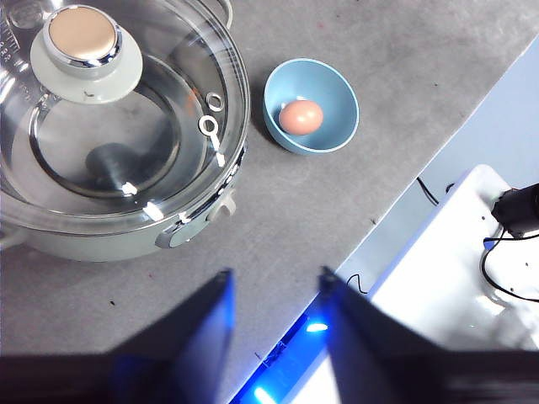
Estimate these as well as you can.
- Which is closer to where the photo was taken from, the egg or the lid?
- The lid is in front.
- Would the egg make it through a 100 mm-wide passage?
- yes
